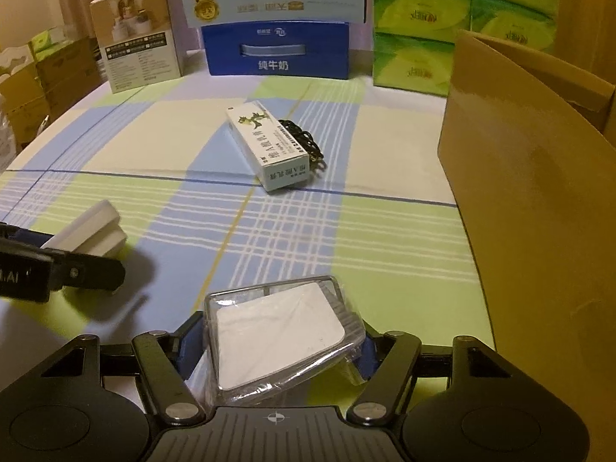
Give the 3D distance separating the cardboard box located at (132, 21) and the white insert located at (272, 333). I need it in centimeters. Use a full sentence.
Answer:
The actual distance between the cardboard box located at (132, 21) and the white insert located at (272, 333) is close to 52.5 centimeters.
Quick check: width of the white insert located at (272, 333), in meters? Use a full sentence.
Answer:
The span of the white insert located at (272, 333) from edge to edge is 0.048 meters.
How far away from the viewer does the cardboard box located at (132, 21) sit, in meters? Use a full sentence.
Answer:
The cardboard box located at (132, 21) is at a depth of 0.388 meters.
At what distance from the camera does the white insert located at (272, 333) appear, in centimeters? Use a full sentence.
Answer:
From the viewpoint of this photo, the white insert located at (272, 333) is 12.1 centimeters away.
